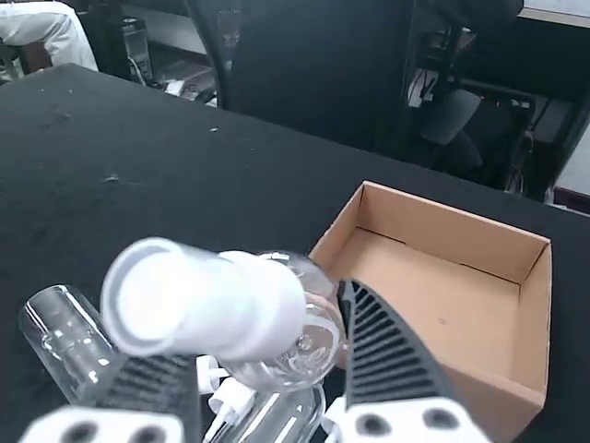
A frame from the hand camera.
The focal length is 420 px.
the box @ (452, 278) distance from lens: 365mm.
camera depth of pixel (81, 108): 601mm.
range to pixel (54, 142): 527mm.
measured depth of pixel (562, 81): 1329mm.
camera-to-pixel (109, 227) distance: 401mm.
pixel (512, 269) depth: 356mm.
